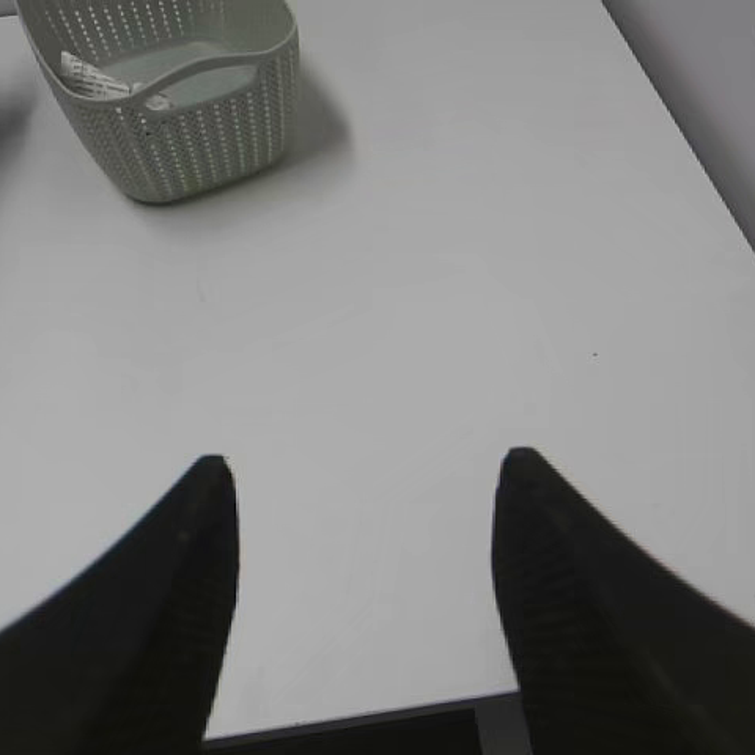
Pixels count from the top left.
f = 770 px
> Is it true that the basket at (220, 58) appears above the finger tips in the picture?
Yes.
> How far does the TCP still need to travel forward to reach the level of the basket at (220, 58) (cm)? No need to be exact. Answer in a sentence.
Ignoring sideways offset, the basket at (220, 58) is ahead of the fingertips along the tool axis by 37 cm.
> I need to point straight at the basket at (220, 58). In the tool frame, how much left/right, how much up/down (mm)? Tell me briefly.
Shift 76 mm left and 41 mm up.
